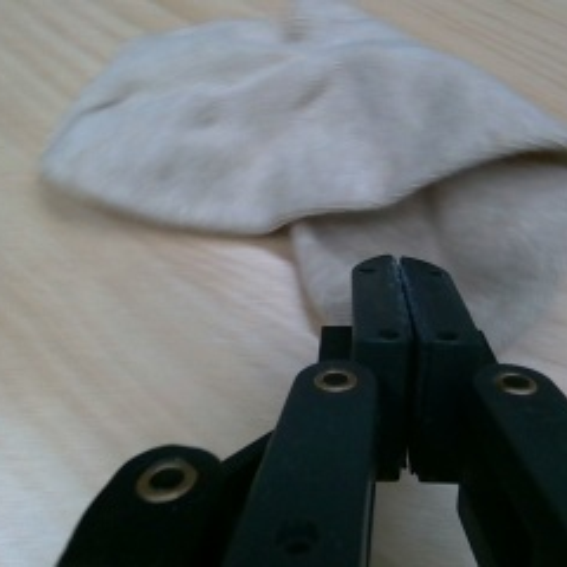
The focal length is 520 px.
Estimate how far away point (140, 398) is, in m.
0.10
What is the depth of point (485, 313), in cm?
10.1
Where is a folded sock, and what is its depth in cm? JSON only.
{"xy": [327, 131], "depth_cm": 11.3}
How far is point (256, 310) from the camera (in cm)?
11.5
